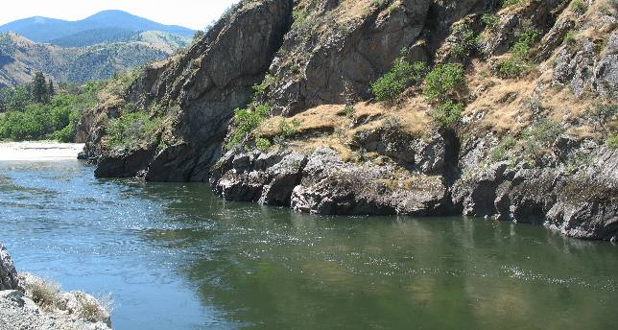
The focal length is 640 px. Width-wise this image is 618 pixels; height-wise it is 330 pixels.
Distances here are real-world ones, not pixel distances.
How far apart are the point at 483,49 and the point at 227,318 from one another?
119 feet

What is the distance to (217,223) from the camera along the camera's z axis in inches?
1505

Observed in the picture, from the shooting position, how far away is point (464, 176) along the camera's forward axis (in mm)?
40125

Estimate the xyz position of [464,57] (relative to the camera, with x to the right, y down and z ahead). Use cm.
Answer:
(1234, -854, 5038)

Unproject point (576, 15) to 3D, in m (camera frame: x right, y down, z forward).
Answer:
(18.47, -10.31, 44.00)

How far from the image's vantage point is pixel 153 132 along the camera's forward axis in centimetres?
6838

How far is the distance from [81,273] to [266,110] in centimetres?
3258

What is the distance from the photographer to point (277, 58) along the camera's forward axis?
6062 cm

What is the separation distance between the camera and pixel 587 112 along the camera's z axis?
117 feet

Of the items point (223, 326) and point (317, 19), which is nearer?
point (223, 326)

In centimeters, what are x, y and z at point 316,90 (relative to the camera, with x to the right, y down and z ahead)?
(62, -640, 5481)

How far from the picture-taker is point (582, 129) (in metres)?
35.3

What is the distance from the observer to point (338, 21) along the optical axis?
187 feet

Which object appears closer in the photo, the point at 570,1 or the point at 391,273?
the point at 391,273

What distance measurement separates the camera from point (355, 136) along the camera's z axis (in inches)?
1801

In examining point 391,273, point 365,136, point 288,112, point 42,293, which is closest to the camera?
point 42,293

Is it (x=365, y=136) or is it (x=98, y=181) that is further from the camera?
(x=98, y=181)

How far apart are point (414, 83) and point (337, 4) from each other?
49.4 ft

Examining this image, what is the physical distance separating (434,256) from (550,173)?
1046cm

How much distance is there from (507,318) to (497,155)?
20340 mm

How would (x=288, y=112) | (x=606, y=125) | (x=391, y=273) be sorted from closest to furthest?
(x=391, y=273) < (x=606, y=125) < (x=288, y=112)

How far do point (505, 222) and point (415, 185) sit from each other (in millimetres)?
6483

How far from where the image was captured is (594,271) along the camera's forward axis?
992 inches
